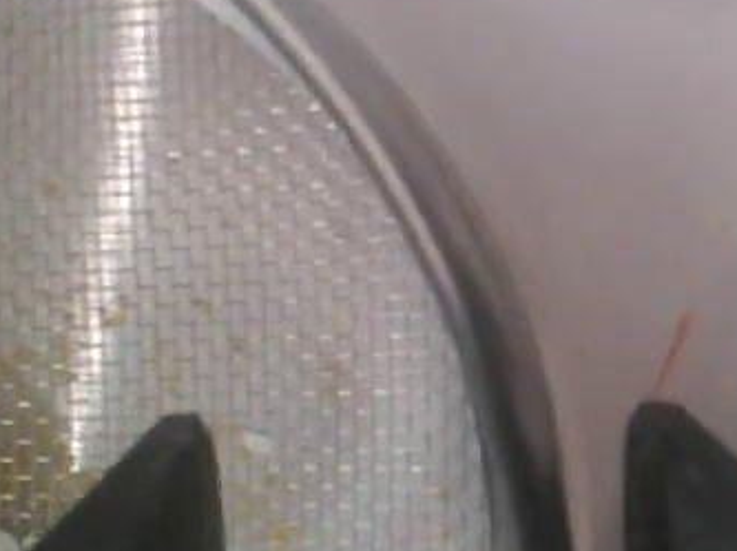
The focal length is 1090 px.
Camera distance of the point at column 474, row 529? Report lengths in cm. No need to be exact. about 15 cm
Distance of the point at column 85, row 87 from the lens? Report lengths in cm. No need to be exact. about 15 cm
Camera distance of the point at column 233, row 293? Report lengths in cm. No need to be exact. about 15 cm
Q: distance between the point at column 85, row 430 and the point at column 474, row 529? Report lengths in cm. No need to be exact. about 6 cm
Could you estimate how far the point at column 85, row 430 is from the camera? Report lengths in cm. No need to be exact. about 16 cm
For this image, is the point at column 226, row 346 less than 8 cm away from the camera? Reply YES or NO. NO
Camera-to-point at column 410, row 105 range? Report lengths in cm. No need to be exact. about 15 cm
